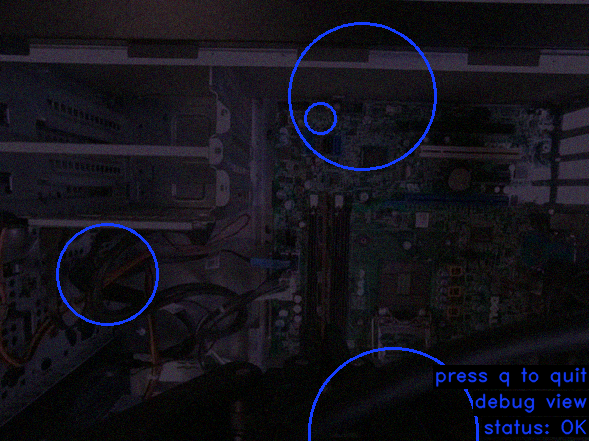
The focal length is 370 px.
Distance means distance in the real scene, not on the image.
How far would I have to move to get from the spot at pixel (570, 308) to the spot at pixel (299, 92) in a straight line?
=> 254 millimeters.
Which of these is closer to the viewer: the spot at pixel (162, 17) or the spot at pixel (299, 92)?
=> The spot at pixel (162, 17).
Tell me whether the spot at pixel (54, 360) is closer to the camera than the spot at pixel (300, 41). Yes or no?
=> No.
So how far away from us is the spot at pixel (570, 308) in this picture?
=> 252 millimeters.
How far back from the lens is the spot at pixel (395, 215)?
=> 320 millimeters.
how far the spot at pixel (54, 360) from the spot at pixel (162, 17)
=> 244 millimeters.
